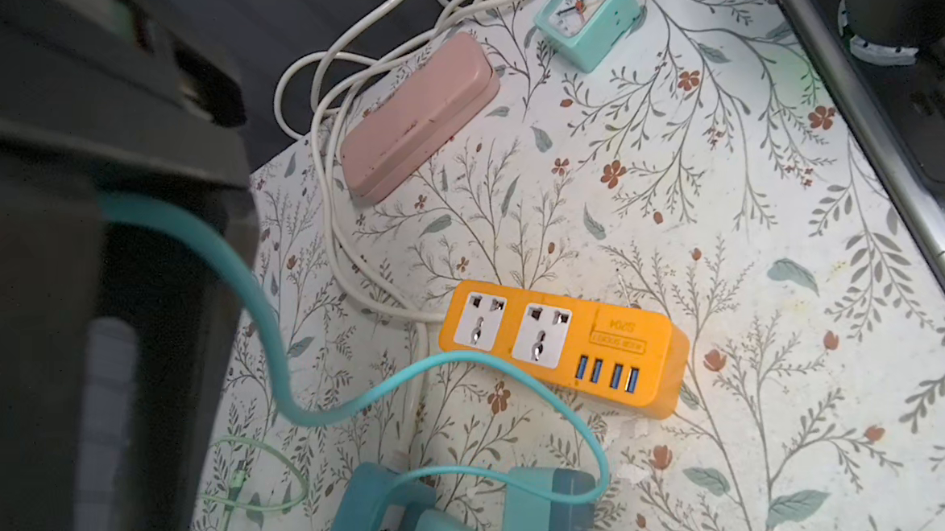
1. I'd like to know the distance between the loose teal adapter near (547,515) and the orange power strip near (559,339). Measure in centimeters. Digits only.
8.9
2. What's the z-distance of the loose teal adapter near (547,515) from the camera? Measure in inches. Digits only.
11.2
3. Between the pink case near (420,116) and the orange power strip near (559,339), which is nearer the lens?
orange power strip
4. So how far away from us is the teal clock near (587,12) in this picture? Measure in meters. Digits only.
0.409
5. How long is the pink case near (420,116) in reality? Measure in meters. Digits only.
0.165
